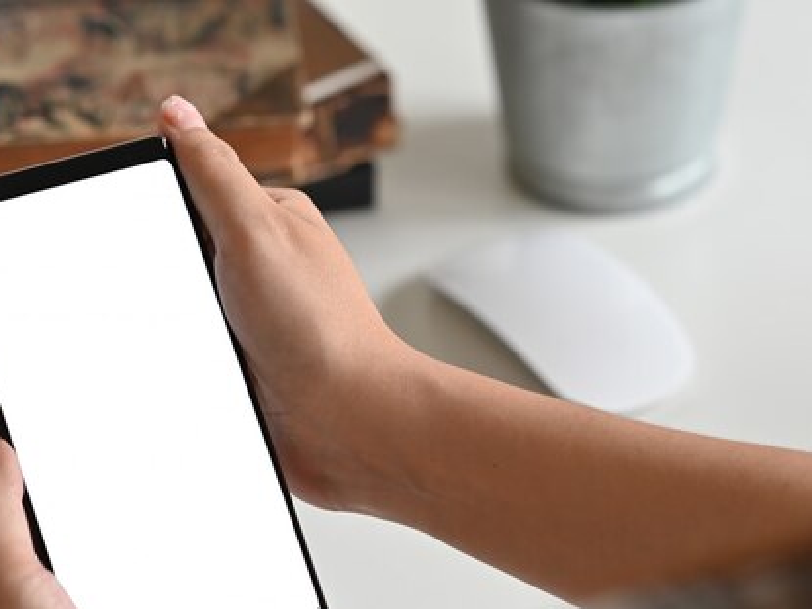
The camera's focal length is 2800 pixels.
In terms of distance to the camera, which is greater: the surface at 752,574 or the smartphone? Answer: smartphone
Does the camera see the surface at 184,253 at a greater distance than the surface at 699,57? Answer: nope
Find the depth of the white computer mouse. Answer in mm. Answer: 1038
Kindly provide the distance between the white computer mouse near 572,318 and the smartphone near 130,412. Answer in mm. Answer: 205
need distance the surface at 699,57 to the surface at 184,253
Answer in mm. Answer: 254
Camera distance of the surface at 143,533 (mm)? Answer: 891
